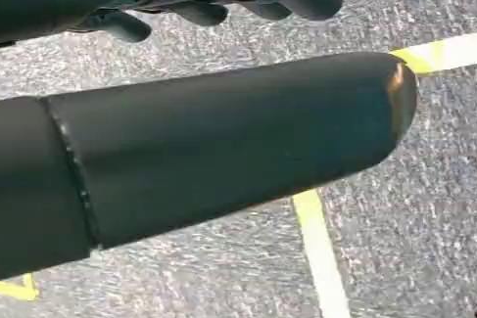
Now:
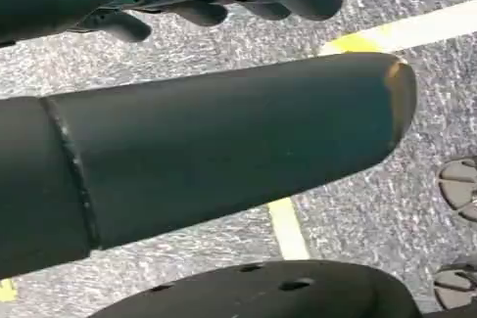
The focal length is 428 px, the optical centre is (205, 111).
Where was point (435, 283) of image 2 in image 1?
[476, 314]
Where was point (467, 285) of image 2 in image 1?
out of view
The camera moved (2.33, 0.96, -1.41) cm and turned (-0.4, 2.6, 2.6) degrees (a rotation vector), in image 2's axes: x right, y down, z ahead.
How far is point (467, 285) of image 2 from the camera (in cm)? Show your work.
Same point in image 1: out of view, so can't triangulate
Estimated depth ≈ 53.1 cm
